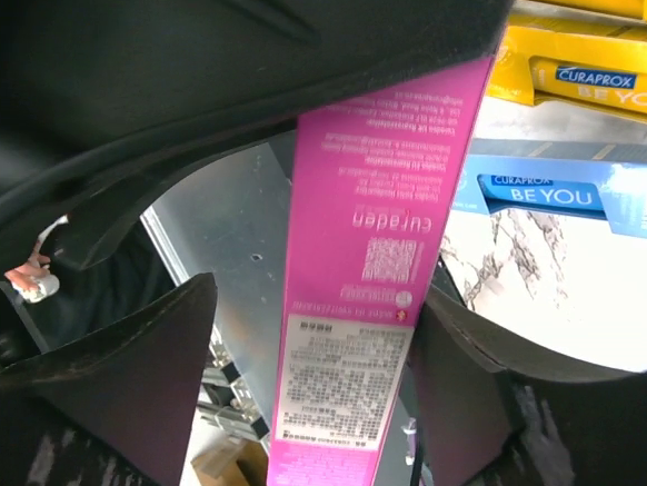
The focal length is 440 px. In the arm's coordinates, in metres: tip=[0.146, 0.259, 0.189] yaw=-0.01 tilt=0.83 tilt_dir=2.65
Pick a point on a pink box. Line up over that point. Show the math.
Pink box: at (379, 159)
Spot straight below the gripper: (494, 163)
Error right in the image ≈ 0.033 m (measured in the arm's xy plane; from this camera angle, the point appears left of the landing spot)
Error up in the image ≈ 0.055 m
Image right, in the arm's axes = (cos(yaw), sin(yaw)) = (cos(-0.01), sin(-0.01)) = (1.000, -0.010)
Image up, in the arm's axes = (-sin(yaw), cos(yaw)) = (0.010, 1.000)
Move = error right * image right + error up * image up = 0.033 * (1.000, -0.010) + 0.055 * (0.010, 1.000) = (0.034, 0.055) m
New position = tip + move = (0.146, 0.259) + (0.034, 0.055) = (0.180, 0.314) m
Distance to move = sqrt(0.034^2 + 0.055^2) = 0.065 m
Lined up before moving (within 0.02 m)? 0.065 >= 0.02, so no
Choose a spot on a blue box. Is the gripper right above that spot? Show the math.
Blue box: at (618, 185)
Spot straight below the gripper: (494, 163)
Error right in the image ≈ 0.059 m
Error up in the image ≈ 0.007 m (measured in the arm's xy plane; from this camera angle, the point appears below the landing spot)
Image right, in the arm's axes = (cos(yaw), sin(yaw)) = (cos(-0.01), sin(-0.01)) = (1.000, -0.010)
Image up, in the arm's axes = (-sin(yaw), cos(yaw)) = (0.010, 1.000)
Move = error right * image right + error up * image up = 0.059 * (1.000, -0.010) + 0.007 * (0.010, 1.000) = (0.059, 0.006) m
New position = tip + move = (0.146, 0.259) + (0.059, 0.006) = (0.205, 0.265) m
Distance to move = sqrt(0.059^2 + 0.006^2) = 0.059 m
Lined up (within 0.02 m)? 0.059 >= 0.02, so no
